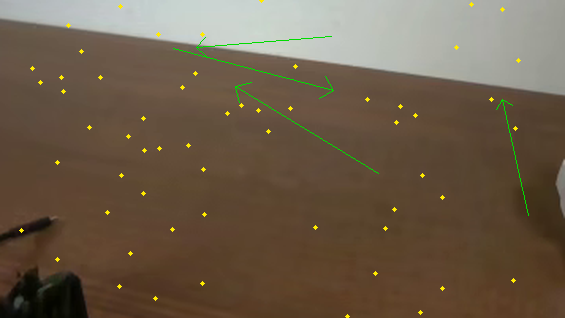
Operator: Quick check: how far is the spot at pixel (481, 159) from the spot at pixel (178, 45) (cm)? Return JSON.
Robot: {"answer_cm": 40.5}
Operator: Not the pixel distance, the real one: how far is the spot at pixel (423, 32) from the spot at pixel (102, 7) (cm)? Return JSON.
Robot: {"answer_cm": 40.9}
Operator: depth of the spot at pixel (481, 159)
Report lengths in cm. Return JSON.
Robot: {"answer_cm": 45.6}
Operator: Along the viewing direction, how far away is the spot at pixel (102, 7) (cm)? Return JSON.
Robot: {"answer_cm": 67.1}
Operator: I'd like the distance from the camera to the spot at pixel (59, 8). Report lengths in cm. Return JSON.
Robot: {"answer_cm": 68.8}
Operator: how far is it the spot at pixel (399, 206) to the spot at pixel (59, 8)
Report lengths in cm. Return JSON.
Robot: {"answer_cm": 53.4}
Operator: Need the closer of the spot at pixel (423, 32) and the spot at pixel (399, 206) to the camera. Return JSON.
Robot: {"answer": "spot at pixel (399, 206)"}
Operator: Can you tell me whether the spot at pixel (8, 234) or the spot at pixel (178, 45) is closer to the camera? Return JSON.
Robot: {"answer": "spot at pixel (8, 234)"}
